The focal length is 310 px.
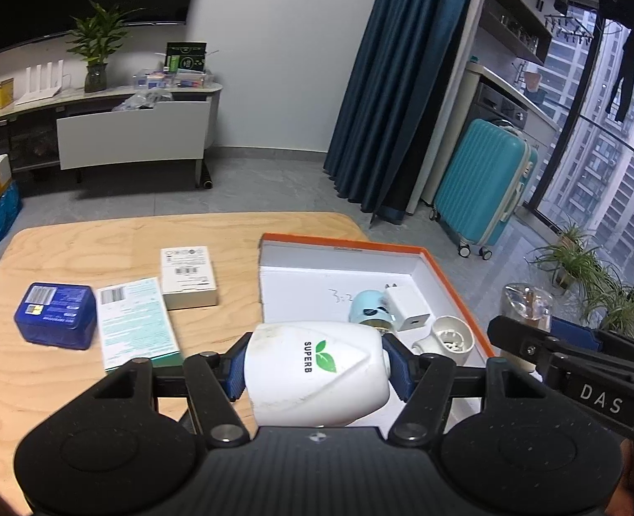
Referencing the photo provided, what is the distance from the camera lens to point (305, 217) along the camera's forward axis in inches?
20.61

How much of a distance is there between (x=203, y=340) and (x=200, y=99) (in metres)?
1.12

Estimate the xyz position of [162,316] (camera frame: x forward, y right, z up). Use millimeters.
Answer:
(258, -142, -53)

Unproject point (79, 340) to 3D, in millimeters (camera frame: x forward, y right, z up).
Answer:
(225, -227, -76)

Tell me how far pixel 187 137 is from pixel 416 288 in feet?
3.35

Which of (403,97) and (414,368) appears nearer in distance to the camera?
(414,368)

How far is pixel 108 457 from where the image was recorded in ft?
0.14

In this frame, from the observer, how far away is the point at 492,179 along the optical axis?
119.0cm

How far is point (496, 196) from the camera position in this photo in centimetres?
120.2

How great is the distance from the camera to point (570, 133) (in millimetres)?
1812

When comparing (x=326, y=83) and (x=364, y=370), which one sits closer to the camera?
(x=364, y=370)

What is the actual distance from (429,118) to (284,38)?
2.756 feet

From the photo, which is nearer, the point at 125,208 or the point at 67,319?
the point at 67,319

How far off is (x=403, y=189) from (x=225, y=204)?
787 millimetres

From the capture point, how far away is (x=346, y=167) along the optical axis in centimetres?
149.0

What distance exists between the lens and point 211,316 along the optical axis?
31.4 cm

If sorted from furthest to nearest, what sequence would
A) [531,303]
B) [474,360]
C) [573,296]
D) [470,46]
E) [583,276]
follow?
[573,296] → [583,276] → [470,46] → [474,360] → [531,303]

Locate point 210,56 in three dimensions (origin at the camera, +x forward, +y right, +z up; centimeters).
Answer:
(124.2, -52.5, 100.0)

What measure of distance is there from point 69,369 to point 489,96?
1.94m

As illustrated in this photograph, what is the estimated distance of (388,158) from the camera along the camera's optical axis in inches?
51.79

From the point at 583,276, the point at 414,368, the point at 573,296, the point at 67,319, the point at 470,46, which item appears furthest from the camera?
the point at 573,296

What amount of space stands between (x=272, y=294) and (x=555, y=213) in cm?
279.8

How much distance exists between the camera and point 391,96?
1.22 m
